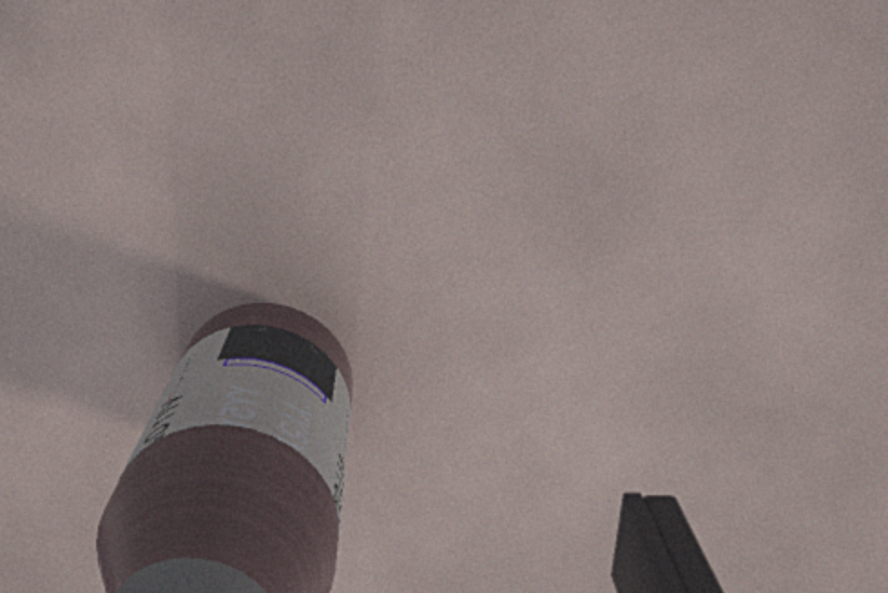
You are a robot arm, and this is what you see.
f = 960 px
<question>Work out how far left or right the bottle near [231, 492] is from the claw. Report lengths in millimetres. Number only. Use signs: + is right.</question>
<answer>-14</answer>
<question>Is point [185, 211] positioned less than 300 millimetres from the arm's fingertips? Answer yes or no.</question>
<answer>yes</answer>
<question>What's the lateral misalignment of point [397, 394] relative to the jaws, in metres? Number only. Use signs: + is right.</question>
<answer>0.017</answer>
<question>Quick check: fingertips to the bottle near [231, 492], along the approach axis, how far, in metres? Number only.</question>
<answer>0.053</answer>
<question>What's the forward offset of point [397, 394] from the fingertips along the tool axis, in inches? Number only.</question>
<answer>5.3</answer>
